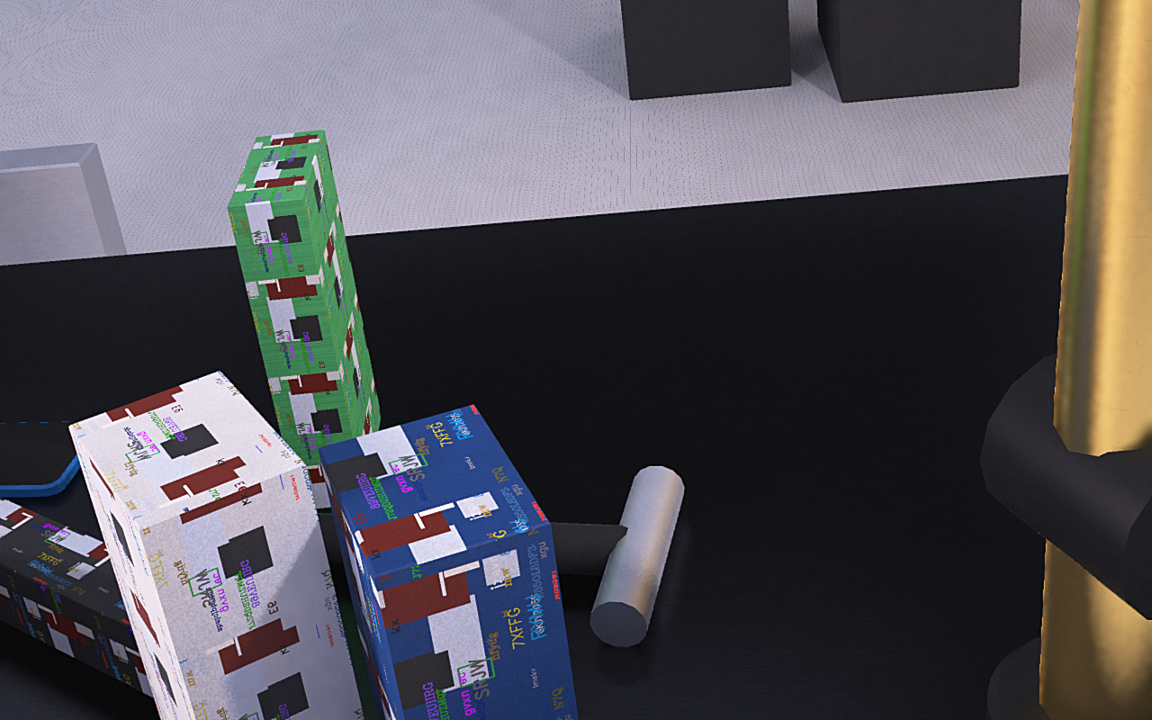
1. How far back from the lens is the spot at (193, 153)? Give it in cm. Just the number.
312.8
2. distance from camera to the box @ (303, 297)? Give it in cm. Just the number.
79.4
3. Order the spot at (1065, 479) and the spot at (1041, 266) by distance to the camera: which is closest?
spot at (1065, 479)
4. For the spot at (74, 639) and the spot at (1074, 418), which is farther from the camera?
spot at (74, 639)
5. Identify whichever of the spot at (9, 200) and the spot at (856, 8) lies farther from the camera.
spot at (856, 8)
